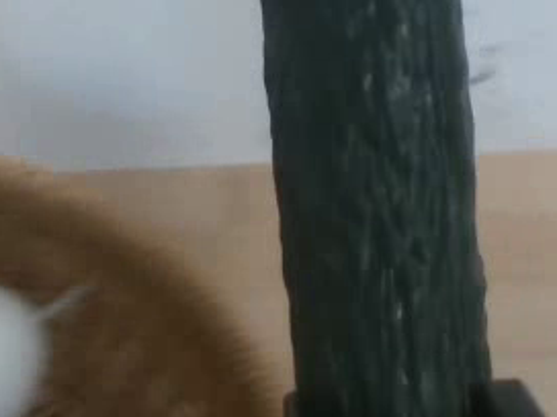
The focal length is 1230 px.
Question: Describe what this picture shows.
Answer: A dark green cucumber stands out in a blurry close-up, with a round brown object holding something white on the left, and a light wood-coloured surface and a pale grey-white area behind.

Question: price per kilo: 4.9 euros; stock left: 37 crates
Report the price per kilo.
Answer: The price per kilo is 4.9 euros.

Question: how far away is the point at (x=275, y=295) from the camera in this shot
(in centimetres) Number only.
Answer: 38.5

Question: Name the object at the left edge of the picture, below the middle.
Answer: It is a round brown object, possibly a basket, with something white in it.

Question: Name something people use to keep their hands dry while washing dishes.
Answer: Rubber gloves

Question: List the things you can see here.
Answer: There is a dark green cucumber, a round brown object, something white, a light wood-coloured surface, a pale grey-white area and dark gripper tips at the bottom edge.

